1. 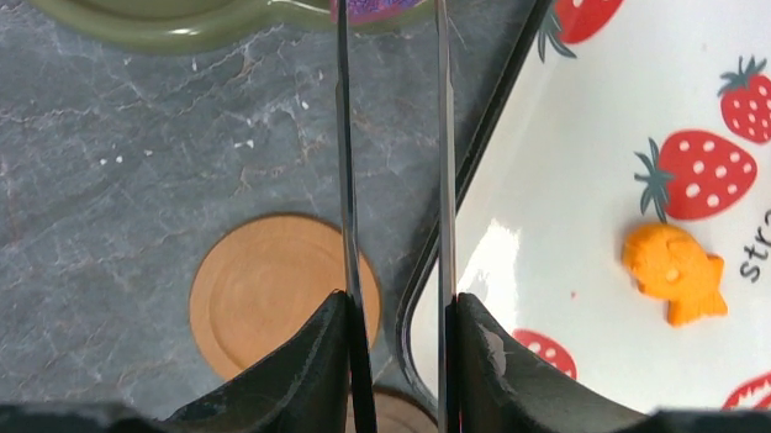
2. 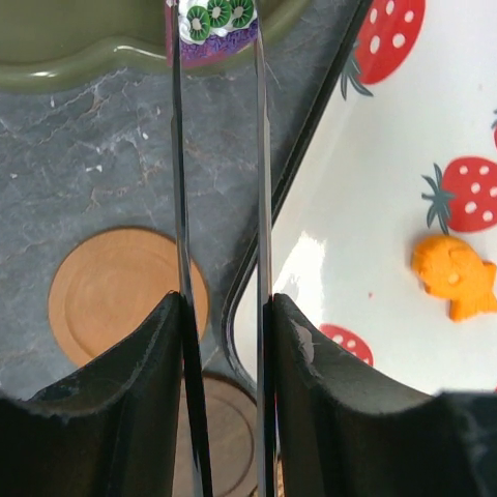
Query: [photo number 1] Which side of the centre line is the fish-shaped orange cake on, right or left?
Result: right
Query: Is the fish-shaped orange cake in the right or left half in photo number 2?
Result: right
